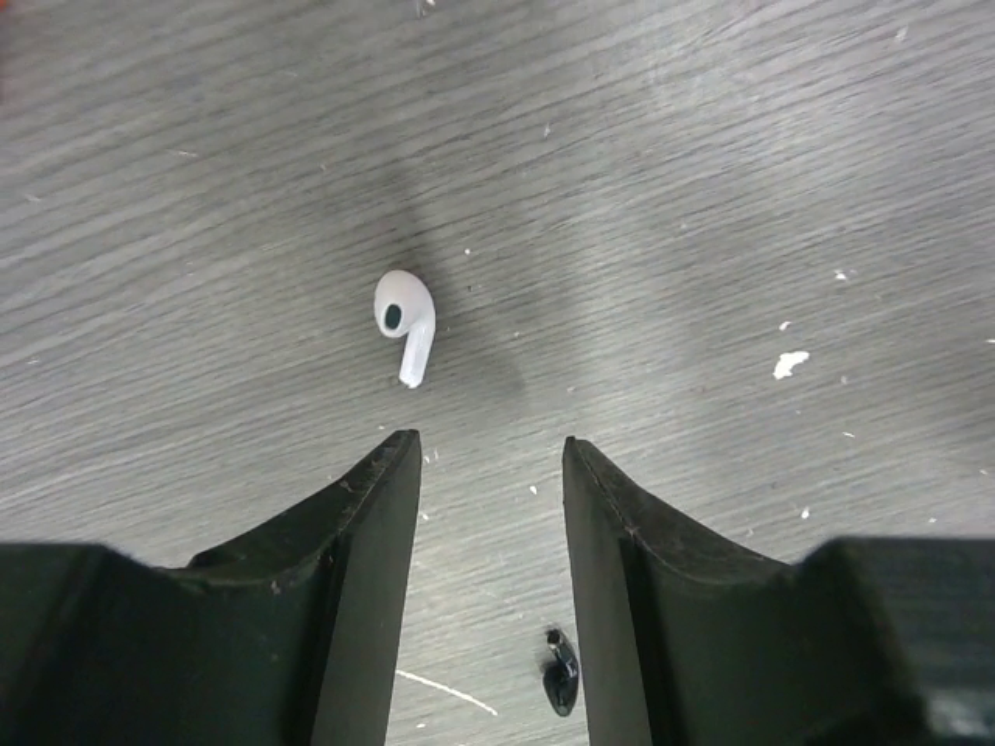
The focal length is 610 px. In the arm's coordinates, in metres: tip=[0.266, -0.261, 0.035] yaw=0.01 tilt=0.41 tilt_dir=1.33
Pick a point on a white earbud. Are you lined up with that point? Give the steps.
White earbud: pixel (401, 302)
Where the gripper would land: (481, 399)
Gap right in the picture: about -0.019 m
Gap up in the picture: about 0.034 m
Picture right, in the arm's axes = (cos(yaw), sin(yaw)) = (cos(0.01), sin(0.01)) = (1.000, 0.010)
Picture up, in the arm's axes = (-sin(yaw), cos(yaw)) = (-0.010, 1.000)
Move = gap right * picture right + gap up * picture up = -0.019 * (1.000, 0.010) + 0.034 * (-0.010, 1.000) = (-0.019, 0.034) m
New position = tip + move = (0.266, -0.261) + (-0.019, 0.034) = (0.247, -0.227) m
Distance to move = sqrt((-0.019)^2 + 0.034^2) = 0.039 m
Lined up (within 0.02 m)? 0.039 >= 0.02, so no
